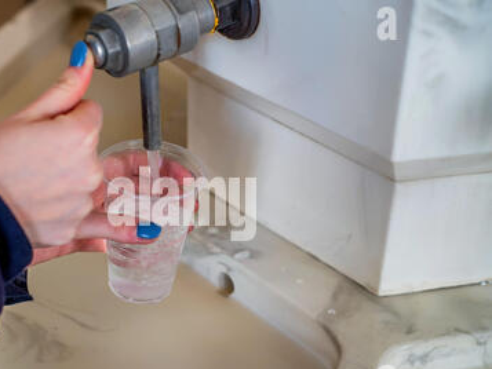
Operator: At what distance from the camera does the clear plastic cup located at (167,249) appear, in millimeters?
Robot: 681 mm.
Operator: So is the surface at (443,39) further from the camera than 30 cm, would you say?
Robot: Yes.
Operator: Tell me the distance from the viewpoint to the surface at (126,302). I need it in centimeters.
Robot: 71.5 cm.
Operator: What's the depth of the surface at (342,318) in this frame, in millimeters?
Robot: 672 mm.
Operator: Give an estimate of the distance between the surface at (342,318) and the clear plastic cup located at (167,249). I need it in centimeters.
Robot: 11.3 cm.
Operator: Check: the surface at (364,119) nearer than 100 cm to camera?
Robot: Yes.
